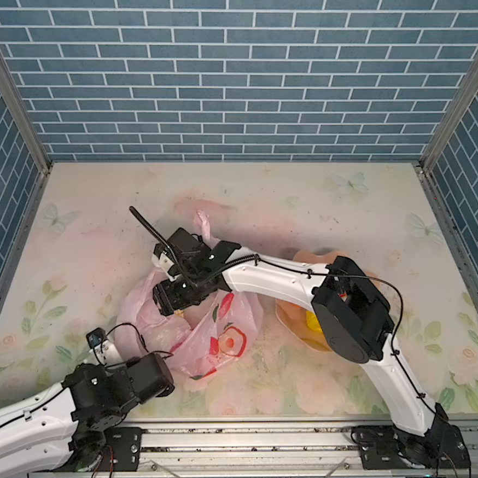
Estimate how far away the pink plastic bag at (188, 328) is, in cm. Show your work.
Real span ≈ 28.3 cm
Edges: (119, 312), (257, 345)
Span in pixels = √((257 - 119)² + (345 - 312)²) = 142 px
Focal length ≈ 400 px
Depth = focal length · real span / span in pixels = 400 · 28.3 / 142 = 79.7 cm
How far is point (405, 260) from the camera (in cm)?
103.2
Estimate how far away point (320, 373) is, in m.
0.847
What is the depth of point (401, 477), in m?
0.729
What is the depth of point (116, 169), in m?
1.234
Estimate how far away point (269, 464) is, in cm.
74.3
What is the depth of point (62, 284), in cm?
97.2
